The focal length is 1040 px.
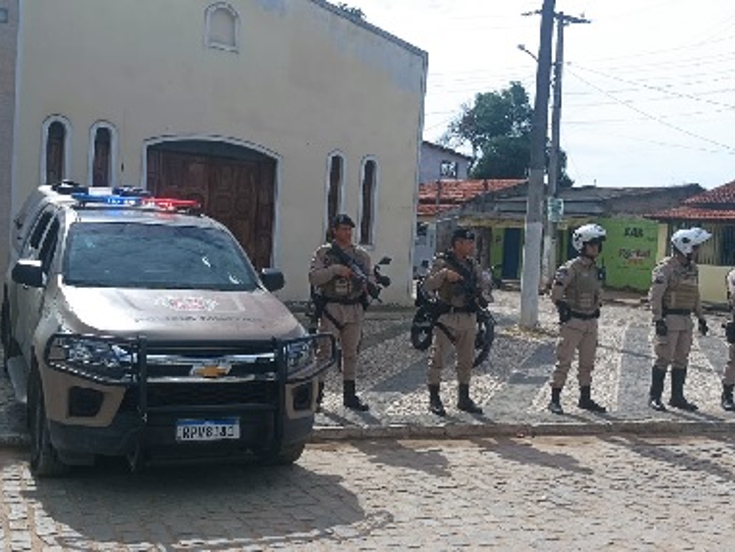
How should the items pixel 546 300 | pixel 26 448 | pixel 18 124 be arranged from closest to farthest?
1. pixel 26 448
2. pixel 18 124
3. pixel 546 300

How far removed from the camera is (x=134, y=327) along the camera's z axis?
622 centimetres

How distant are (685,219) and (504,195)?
10.4 metres

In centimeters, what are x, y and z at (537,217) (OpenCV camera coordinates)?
(281, -98, 1740)

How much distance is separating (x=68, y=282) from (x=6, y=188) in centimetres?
737

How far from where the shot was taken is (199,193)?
16.3 meters

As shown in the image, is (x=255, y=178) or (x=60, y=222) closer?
(x=60, y=222)

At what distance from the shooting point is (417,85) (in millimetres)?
19234

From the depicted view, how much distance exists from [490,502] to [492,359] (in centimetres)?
682

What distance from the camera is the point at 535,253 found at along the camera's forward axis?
56.6 feet

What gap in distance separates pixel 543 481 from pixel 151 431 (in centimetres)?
296

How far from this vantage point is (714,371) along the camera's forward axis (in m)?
14.1

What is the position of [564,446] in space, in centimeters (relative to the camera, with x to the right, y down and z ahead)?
(166, 144, 887)

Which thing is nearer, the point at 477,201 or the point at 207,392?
the point at 207,392

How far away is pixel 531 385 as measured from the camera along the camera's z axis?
38.3ft

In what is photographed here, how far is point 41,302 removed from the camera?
7.25m

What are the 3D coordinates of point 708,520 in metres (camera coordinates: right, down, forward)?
(2.16, 1.55, 6.69)

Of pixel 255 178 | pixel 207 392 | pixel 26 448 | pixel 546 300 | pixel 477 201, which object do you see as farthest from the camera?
pixel 477 201

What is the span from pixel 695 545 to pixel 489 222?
30.4 metres

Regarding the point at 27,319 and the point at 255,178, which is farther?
the point at 255,178

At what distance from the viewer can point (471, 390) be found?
11.0 m

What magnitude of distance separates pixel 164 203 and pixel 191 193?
794 centimetres

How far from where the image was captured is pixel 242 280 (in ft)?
25.1
